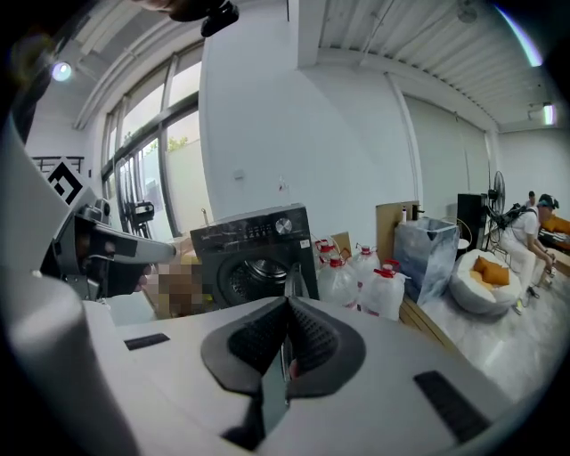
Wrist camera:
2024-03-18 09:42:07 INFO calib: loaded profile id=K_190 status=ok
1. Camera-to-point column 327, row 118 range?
44.7 in
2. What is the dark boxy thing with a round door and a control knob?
It is a front-loading washing machine.
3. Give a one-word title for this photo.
Workshop
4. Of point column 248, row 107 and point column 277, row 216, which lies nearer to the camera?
point column 277, row 216
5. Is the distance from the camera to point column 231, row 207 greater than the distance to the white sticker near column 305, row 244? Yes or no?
yes
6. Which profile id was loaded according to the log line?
K_190
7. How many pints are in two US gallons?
16 pints
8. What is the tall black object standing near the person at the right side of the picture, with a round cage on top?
It is a standing fan.
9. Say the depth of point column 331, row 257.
31.4 in
